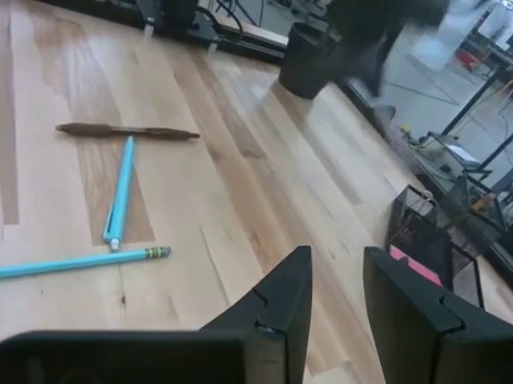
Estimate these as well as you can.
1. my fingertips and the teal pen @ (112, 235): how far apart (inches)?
My estimate: 9.2 inches.
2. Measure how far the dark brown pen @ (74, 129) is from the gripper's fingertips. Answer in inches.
13.1 inches.
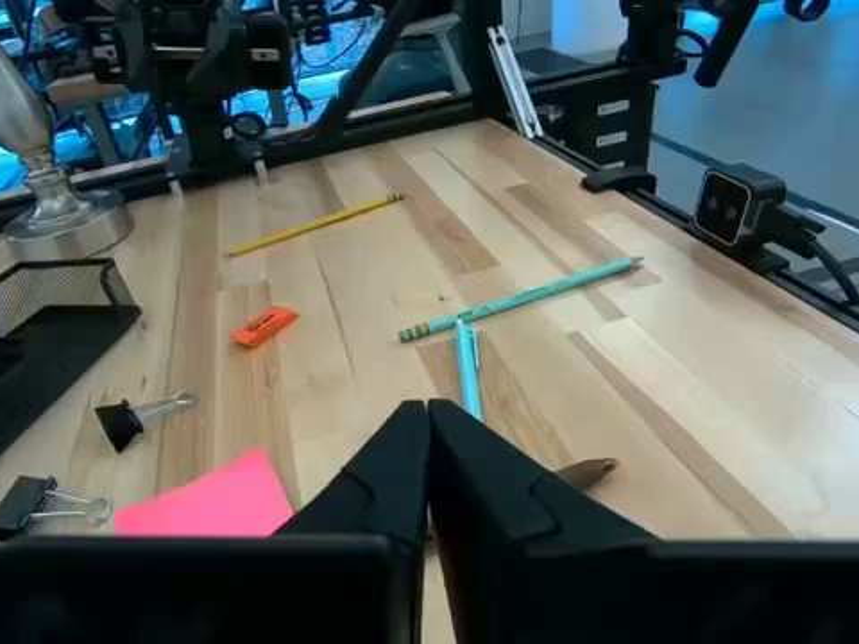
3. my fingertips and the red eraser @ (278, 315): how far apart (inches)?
My estimate: 13.1 inches.
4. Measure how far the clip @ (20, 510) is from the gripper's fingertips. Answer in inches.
11.1 inches.
